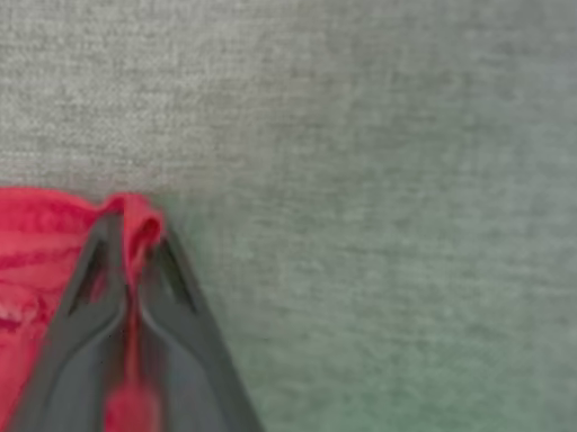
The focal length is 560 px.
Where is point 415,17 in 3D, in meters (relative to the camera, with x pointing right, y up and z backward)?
(0.019, 0.031, -0.092)

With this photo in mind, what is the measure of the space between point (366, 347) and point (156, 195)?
0.041 m

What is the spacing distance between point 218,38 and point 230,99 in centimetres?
1.0

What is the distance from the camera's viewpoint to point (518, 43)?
9.4 cm

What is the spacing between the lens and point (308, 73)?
9.0 centimetres

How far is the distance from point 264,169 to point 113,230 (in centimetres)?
2.6

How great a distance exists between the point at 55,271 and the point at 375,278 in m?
0.051

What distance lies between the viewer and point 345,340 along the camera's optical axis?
0.307 feet

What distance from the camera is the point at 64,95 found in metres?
0.085

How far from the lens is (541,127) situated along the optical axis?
3.76 inches

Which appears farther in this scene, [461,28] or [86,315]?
[461,28]

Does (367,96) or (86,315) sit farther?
(367,96)

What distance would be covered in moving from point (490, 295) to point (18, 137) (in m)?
0.079

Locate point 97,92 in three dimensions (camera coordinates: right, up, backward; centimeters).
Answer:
(-3.1, 2.1, -8.6)

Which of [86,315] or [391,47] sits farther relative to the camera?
[391,47]

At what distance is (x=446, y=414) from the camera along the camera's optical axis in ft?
0.317

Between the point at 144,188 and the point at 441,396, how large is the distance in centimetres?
5.7

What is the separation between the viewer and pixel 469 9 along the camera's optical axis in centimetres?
9.3

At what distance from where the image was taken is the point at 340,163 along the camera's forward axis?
0.092 meters

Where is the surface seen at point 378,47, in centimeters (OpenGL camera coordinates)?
(1.3, 2.6, -9.2)

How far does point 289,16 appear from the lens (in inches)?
3.52
